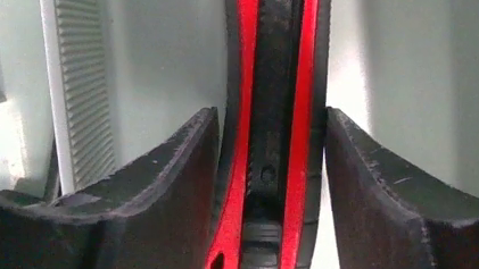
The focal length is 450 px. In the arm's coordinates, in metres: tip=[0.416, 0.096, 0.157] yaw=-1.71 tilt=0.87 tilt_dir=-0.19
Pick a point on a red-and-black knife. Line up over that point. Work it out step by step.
Red-and-black knife: pixel (275, 78)
Spot straight below the gripper: (270, 119)
Offset right in the image ≈ 0.001 m
Offset up in the image ≈ 0.013 m
Image right, in the arm's axes = (cos(yaw), sin(yaw)) = (cos(-1.71), sin(-1.71)) = (-0.139, -0.990)
Image up, in the arm's axes = (-sin(yaw), cos(yaw)) = (0.990, -0.139)
Move = offset right · image right + offset up · image up = 0.001 · (-0.139, -0.990) + 0.013 · (0.990, -0.139) = (0.013, -0.003) m
New position = tip + move = (0.416, 0.096) + (0.013, -0.003) = (0.429, 0.093) m
Distance to move = √(0.013² + (-0.003)²) = 0.013 m
Already lined up (within 0.02 m)? 0.013 < 0.02, so yes
